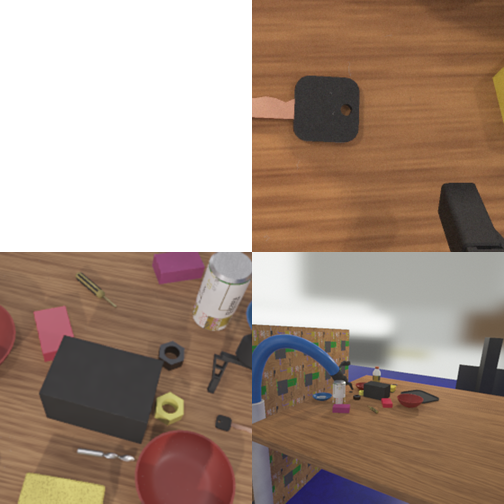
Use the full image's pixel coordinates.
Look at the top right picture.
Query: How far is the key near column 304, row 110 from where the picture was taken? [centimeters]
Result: 17.2 cm
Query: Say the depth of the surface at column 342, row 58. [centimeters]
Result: 18.0 cm
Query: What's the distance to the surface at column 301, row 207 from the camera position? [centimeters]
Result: 17.3 cm
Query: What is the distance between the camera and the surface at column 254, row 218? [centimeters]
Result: 16.8 cm
